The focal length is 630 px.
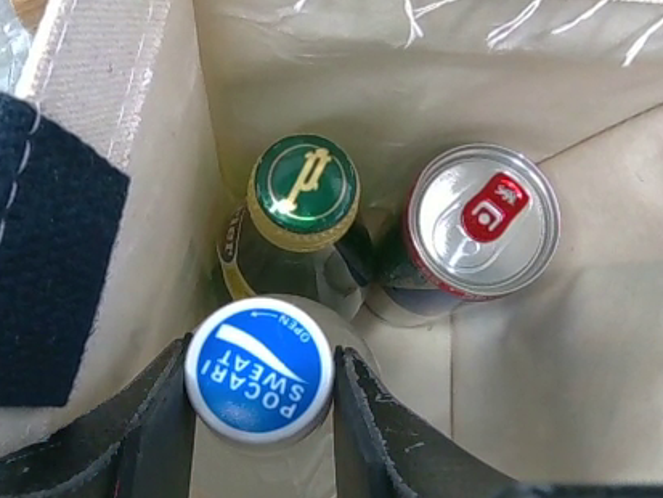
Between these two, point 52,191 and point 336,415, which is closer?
point 52,191

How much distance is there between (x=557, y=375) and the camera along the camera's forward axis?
9.33 inches

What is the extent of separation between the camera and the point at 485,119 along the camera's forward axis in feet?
0.650

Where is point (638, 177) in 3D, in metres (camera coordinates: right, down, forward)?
(0.093, -0.021, 0.197)

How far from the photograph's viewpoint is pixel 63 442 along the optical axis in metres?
0.084

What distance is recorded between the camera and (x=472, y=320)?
0.321 metres

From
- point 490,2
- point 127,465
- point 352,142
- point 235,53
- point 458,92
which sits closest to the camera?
point 127,465

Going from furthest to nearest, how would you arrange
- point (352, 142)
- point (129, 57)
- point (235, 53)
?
point (352, 142)
point (235, 53)
point (129, 57)

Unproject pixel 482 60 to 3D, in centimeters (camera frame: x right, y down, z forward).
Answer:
(3.5, -4.4, 15.1)

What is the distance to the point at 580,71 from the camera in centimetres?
15.3

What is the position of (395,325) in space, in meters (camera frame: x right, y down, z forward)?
(0.033, 0.040, 0.328)

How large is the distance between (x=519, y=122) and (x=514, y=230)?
35 mm

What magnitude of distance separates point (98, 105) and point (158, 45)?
2.1cm

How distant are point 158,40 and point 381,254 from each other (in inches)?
6.09

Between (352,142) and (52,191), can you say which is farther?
(352,142)

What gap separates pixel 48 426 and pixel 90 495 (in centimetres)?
3.5

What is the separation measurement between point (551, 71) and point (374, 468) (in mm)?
113

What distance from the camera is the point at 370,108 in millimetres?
188

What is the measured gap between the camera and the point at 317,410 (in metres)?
0.118

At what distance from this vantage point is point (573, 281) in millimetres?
240

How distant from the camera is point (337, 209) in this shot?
152 millimetres

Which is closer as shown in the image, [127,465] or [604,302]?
[127,465]
